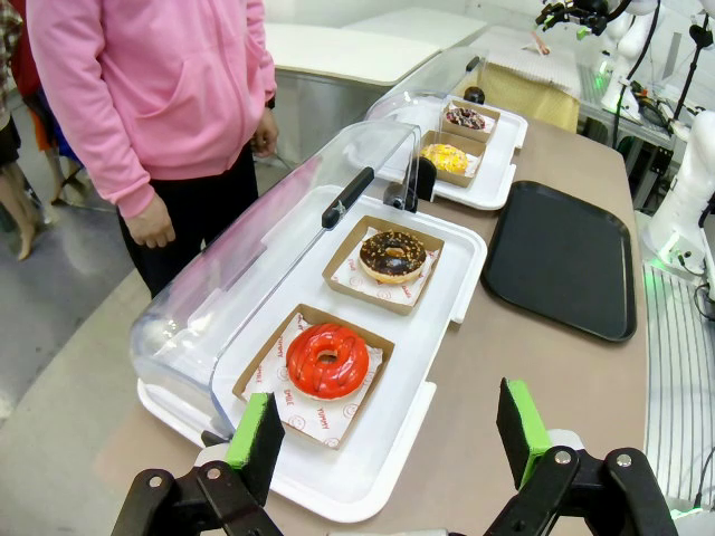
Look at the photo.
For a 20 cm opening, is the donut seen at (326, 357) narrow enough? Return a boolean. true
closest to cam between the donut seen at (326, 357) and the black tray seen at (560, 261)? donut
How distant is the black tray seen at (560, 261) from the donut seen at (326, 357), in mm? 422
